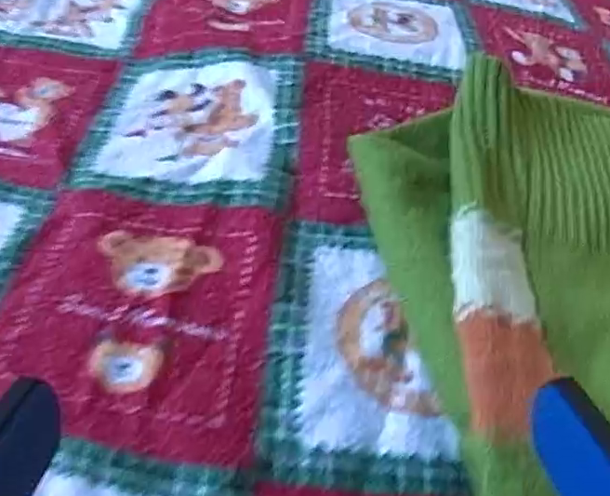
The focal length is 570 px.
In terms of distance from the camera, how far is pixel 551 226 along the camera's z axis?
16.5cm

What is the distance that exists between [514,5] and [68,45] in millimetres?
257

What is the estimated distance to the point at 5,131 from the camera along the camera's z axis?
0.207m

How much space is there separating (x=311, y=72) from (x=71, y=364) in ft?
0.519

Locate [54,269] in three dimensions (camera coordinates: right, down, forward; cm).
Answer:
(-7.9, 0.7, 16.8)

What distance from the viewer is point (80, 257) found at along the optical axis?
6.71 inches

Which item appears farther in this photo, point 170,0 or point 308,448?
point 170,0

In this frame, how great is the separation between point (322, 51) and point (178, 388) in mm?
170

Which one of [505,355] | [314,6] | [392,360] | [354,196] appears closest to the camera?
[505,355]

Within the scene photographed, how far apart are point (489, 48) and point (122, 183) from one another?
0.188 meters

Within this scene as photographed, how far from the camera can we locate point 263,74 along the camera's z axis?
0.237 m

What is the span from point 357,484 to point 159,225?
102 mm

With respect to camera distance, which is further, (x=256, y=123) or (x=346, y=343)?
(x=256, y=123)

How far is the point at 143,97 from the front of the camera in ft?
0.745

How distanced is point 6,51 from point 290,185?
0.171 metres

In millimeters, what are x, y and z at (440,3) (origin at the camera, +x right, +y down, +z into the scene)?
(77, -136, 294)

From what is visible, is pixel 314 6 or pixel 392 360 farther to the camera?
pixel 314 6

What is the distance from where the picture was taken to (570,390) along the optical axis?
0.097 metres

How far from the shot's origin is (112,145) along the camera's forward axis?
0.206 m

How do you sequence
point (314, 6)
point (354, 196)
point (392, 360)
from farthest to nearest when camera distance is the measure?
point (314, 6)
point (354, 196)
point (392, 360)

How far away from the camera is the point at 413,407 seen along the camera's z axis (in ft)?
0.483

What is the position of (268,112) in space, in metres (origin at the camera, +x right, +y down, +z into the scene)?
(-0.014, -0.054, 0.222)

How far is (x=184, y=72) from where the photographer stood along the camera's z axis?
239mm
